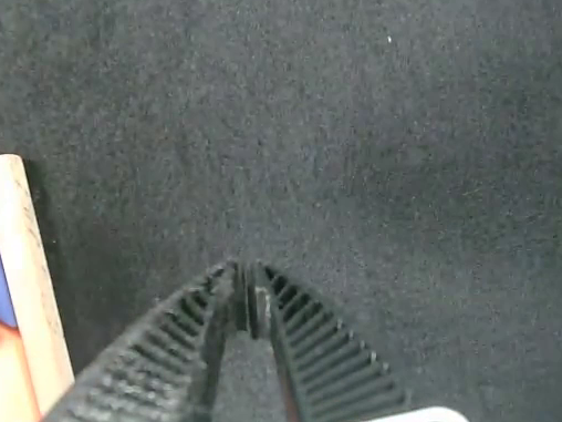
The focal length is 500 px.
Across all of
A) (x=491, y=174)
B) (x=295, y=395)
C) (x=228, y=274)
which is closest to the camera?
(x=295, y=395)

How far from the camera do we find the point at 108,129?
0.171 m

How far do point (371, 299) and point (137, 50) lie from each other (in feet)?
0.377

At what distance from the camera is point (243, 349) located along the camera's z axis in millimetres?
173

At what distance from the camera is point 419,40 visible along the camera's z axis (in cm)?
16.3

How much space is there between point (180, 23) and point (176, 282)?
0.087 meters

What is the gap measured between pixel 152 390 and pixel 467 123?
128 millimetres

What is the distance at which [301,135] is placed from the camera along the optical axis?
0.550 ft

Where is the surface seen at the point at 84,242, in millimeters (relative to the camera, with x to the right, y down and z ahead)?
(-68, 11, 174)

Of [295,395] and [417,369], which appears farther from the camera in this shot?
[417,369]

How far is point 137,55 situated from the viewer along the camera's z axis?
0.169m

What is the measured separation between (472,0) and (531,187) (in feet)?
0.207

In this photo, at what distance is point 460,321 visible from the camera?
0.553 feet

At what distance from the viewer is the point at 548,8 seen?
16.0 centimetres

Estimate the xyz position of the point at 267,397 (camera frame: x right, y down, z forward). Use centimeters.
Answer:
(-0.5, 6.4, 17.4)

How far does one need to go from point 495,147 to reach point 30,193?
6.19 inches

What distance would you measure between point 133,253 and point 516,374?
13.5 cm

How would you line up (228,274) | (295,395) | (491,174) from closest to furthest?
1. (295,395)
2. (228,274)
3. (491,174)

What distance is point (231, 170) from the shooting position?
0.170 meters

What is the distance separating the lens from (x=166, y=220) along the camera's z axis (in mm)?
172

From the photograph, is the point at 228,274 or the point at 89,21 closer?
the point at 228,274

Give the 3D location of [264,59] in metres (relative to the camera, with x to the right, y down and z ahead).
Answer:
(-0.005, -0.050, 0.167)

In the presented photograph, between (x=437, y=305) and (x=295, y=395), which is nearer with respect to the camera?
(x=295, y=395)
